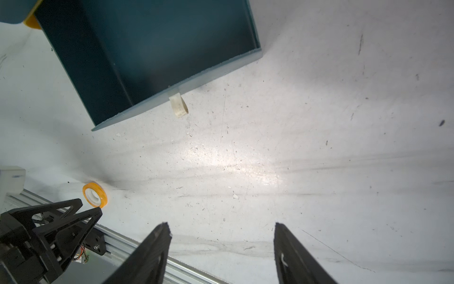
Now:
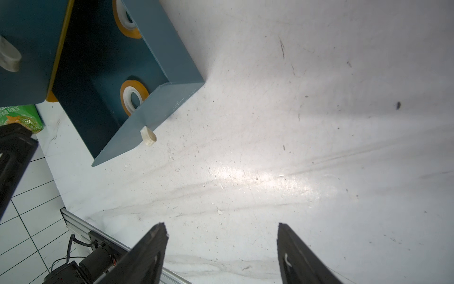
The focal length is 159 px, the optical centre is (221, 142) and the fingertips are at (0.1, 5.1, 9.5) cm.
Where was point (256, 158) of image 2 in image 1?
[293, 149]
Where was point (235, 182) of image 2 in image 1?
[262, 169]
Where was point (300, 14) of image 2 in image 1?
[392, 13]
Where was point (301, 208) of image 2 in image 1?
[323, 199]
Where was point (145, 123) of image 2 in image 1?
[178, 90]
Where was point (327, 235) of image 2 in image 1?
[338, 222]
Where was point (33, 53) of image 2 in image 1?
out of view
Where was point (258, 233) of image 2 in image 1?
[272, 218]
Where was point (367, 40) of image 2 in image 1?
[443, 58]
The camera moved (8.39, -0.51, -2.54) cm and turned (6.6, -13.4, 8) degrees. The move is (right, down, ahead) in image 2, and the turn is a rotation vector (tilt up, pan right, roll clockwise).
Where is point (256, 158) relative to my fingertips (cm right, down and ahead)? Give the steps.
In image 1: (293, 149)
Lens distortion: small
Without the rotation = (293, 149) rotated by (-6.6, 13.4, -8) degrees = (347, 155)
Shift in x = 347 - 256 = 91 px
Pixels from centre = 347 - 221 = 126 px
Depth = (focal length × move right - pixels from centre × move ahead) / shift = (159 × 8.39 - 126 × (-2.54)) / 91 = (1334.01 - (-320.04)) / 91 = 1654.05 / 91 = 18.2 cm
Right of the camera = (x - centre x) × depth / focal length = (256 - 221) × 18.2 / 159 = 4.0 cm
Down from the camera = (y - centre y) × depth / focal length = (158 - 142) × 18.2 / 159 = 1.8 cm
Offset = (right, down, depth) - fingertips = (4.0, 1.8, 18.2) - (0.1, 5.1, 9.5) = (3.9, -3.3, 8.7) cm
Is that point where the fingertips would close? no
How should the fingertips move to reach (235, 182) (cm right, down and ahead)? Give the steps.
In image 1: (262, 169)
Lens distortion: small
Without the rotation = (262, 169) rotated by (-6.6, 13.4, -8) degrees = (312, 182)
Shift in x = 312 - 235 = 77 px
Pixels from centre = 312 - 221 = 91 px
Depth = (focal length × move right - pixels from centre × move ahead) / shift = (159 × 8.39 - 91 × (-2.54)) / 77 = (1334.01 - (-231.14)) / 77 = 1565.15 / 77 = 20.3 cm
Right of the camera ≈ 1.8 cm
Down from the camera ≈ 4.8 cm
Offset = (right, down, depth) - fingertips = (1.8, 4.8, 20.3) - (0.1, 5.1, 9.5) = (1.7, -0.3, 10.8) cm
Is that point where the fingertips would close? no
